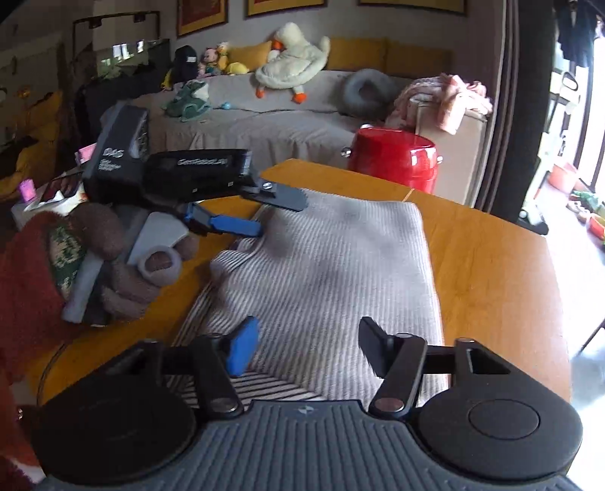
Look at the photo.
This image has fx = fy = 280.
What's the z-distance of point (521, 175) from the camera?
A) 65.3 inches
B) 27.4 inches
C) 42.3 inches

C)

What is the distance between the camera and point (335, 306)?
A) 7.9 inches
B) 16.1 inches

A)

what is distance between point (90, 266) and point (521, 175)
A) 23.0 inches
B) 38.1 inches
C) 63.2 inches
D) 104.7 inches

C)

Find which of point (168, 245) and point (173, 85) lies farther from the camera.
A) point (173, 85)
B) point (168, 245)

A)

Is point (124, 234) more distant from the camera than 20 inches?
A) Yes
B) No

B)

At what distance from the camera does point (90, 266) appear?
A) 1.9 inches
B) 3.6 inches
C) 6.8 inches

C)

Find the distance between point (438, 233) and the camera.
A) 13.8 inches
B) 22.0 inches
C) 8.7 inches

A)

